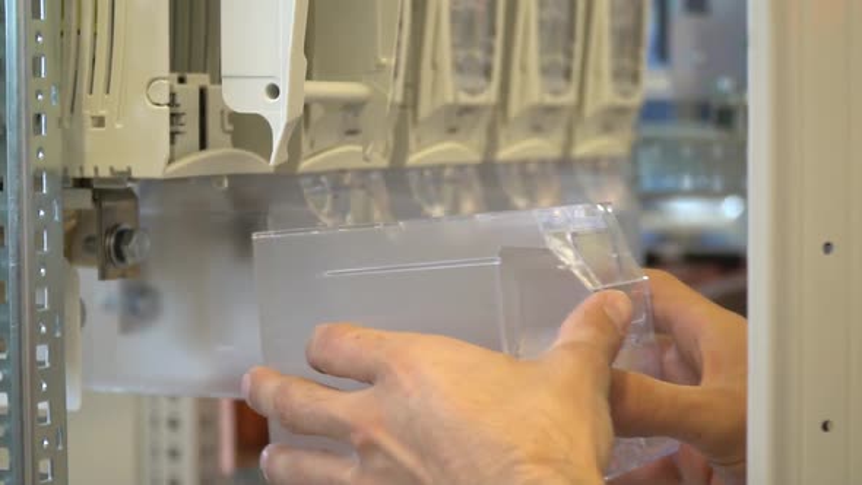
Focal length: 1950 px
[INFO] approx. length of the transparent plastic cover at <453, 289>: 21.9 centimetres
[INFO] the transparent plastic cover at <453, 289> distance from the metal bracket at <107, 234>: 23.2 centimetres
